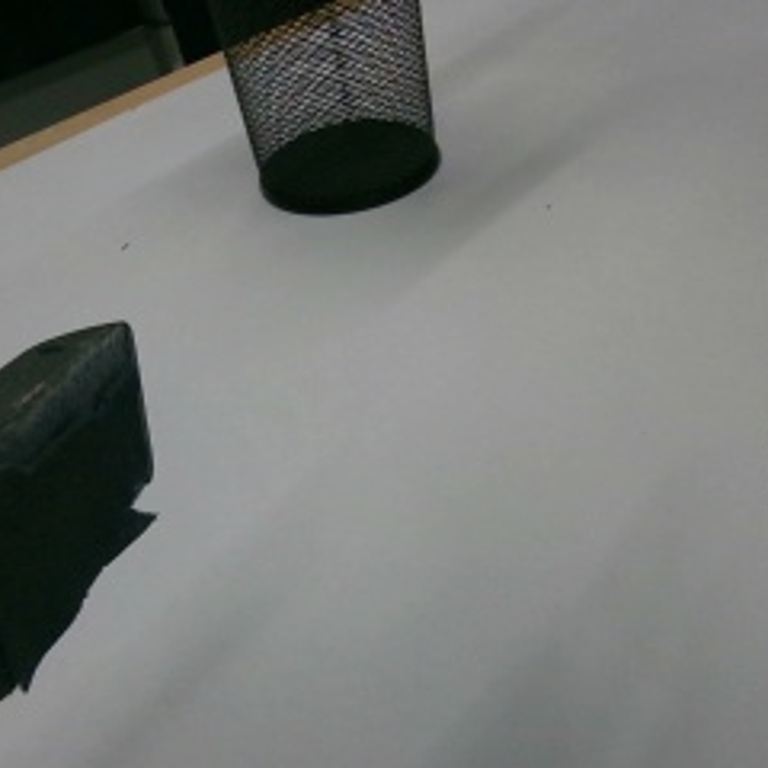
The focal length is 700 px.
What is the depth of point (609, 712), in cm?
13.3
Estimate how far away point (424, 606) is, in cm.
15.5
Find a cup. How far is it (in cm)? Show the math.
Location: (334, 88)
Endpoints: (240, 112), (427, 87)
Apparent size = sqrt((427 - 240)^2 + (112 - 87)^2) = 189 px
Actual size ≈ 7.9 cm
Distance = focal length * actual size / apparent size = 700 * 7.9 / 189 = 29.3 cm
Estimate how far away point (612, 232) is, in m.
0.256
